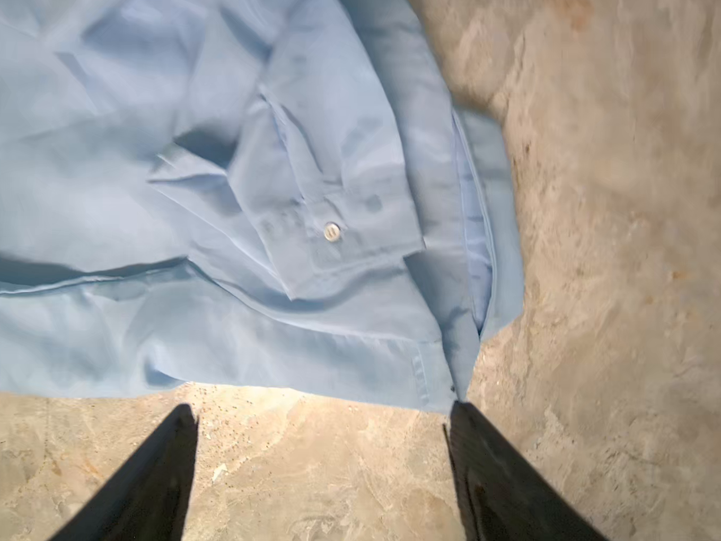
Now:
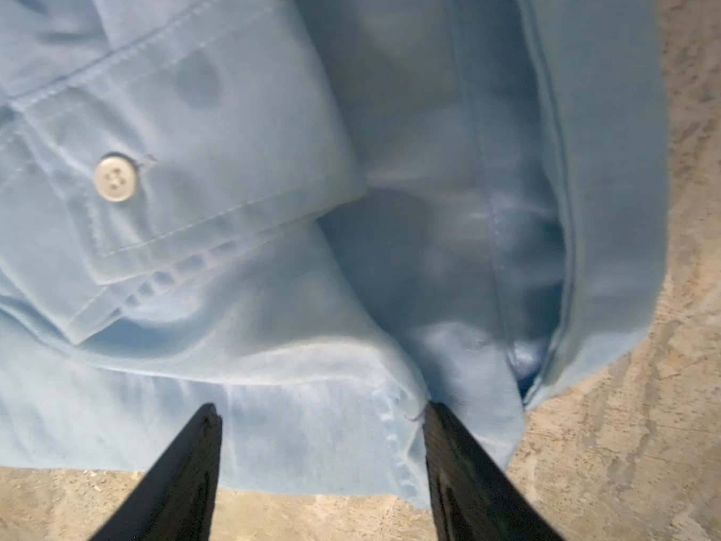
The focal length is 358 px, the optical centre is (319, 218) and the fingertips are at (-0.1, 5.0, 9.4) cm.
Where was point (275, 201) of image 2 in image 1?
[393, 247]
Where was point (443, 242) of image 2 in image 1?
[449, 271]
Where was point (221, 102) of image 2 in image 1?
[381, 212]
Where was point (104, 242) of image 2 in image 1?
[322, 255]
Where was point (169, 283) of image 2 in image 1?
[336, 276]
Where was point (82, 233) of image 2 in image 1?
[313, 251]
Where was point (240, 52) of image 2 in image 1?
[390, 198]
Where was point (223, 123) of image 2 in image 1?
[379, 218]
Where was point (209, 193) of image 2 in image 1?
[367, 242]
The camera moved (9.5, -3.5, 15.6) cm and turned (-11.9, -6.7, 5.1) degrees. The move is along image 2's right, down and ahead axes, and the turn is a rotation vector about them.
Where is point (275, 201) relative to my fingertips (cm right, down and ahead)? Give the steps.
In image 1: (393, 247)
Lens distortion: small
With the camera's turn undone = (393, 247) rotated by (11.9, 6.7, -5.1) degrees = (438, 163)
Parallax in x = 438 - 275 = 163 px
Pixels from centre = 438 - 319 = 119 px
Depth = (focal length × move right - pixels from centre × move ahead) / parallax = (358 × 9.5 - 119 × 15.6) / 163 = (3401 - 1856.4) / 163 = 1544.6 / 163 = 9.5 cm
Right of the camera = (x - centre x) × depth / focal length = (275 - 319) × 9.5 / 358 = -1.2 cm
Down from the camera = (y - centre y) × depth / focal length = (201 - 218) × 9.5 / 358 = -0.5 cm
Offset = (right, down, depth) - fingertips = (-1.2, -0.5, 9.5) - (-0.1, 5.0, 9.4) = (-1.1, -5.5, 0.1) cm
If I closed now, would that point be between the fingertips? no
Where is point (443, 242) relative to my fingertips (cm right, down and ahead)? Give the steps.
In image 1: (449, 271)
Lens distortion: small, but non-square pixels can throw off triangulation
Estimated depth ≈ 10.5 cm
Right of the camera = (x - centre x) × depth / focal length = (443 - 319) × 10.5 / 358 = 3.6 cm
Down from the camera = (y - centre y) × depth / focal length = (242 - 218) × 10.5 / 358 = 0.7 cm
Offset = (right, down, depth) - fingertips = (3.6, 0.7, 10.5) - (-0.1, 5.0, 9.4) = (3.7, -4.3, 1.1) cm
If I closed now, would that point be between the fingertips? no
